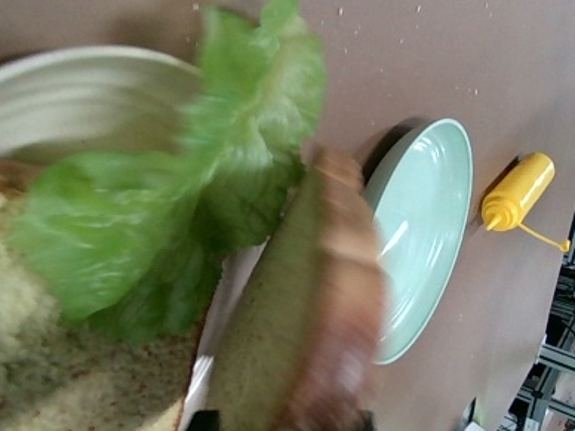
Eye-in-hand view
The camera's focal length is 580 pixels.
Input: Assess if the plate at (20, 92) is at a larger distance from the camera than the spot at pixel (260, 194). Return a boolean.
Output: False
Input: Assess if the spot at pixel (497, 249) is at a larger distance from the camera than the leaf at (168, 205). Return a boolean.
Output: True
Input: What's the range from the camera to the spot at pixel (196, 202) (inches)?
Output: The camera is 8.7 inches from the spot at pixel (196, 202).
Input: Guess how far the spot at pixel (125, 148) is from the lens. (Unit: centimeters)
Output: Close to 22.4 centimeters.
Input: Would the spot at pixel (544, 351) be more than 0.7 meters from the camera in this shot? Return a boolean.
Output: True
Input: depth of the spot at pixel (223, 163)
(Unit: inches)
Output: That's 8.6 inches.
